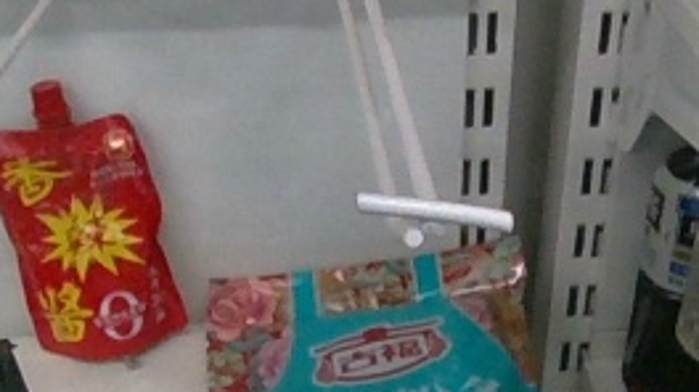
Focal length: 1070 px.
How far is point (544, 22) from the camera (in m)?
0.64
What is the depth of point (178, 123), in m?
0.61
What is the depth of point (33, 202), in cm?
61.5
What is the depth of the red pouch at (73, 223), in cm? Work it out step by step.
True span ≈ 9.0 cm
Edges: (15, 243), (158, 195)
Apparent span = √((158 - 15)² + (243 - 195)²) = 151 px
Distance = focal length × true span / apparent span = 1070 × 9.0 / 151 = 63.8 cm
